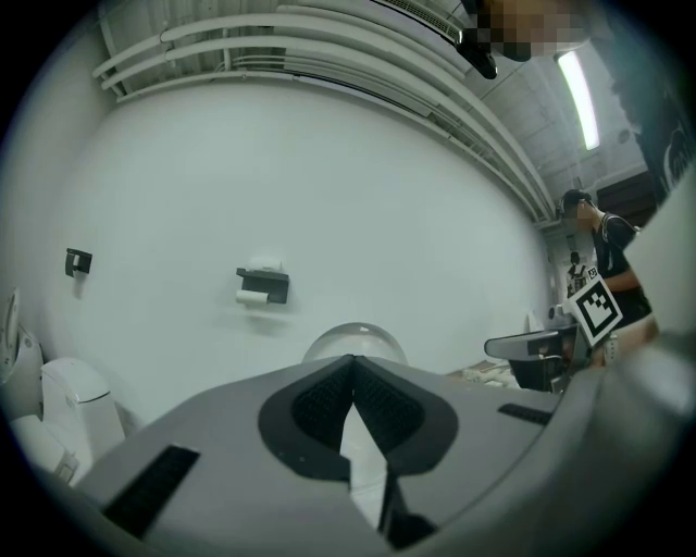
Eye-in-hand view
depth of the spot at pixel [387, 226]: 764 mm
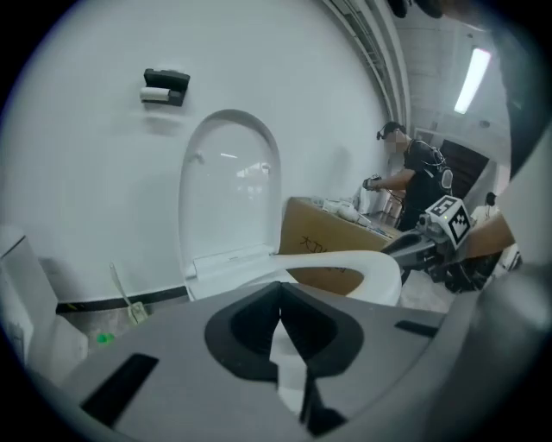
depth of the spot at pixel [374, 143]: 1701 mm
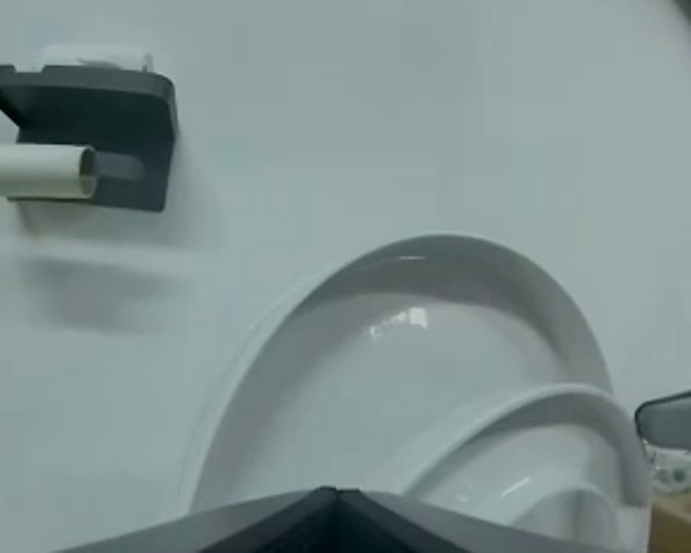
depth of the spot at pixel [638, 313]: 655 mm
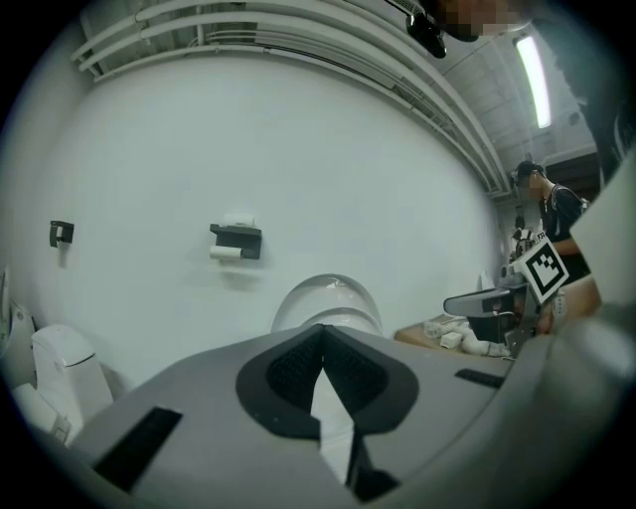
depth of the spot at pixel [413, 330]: 721 mm
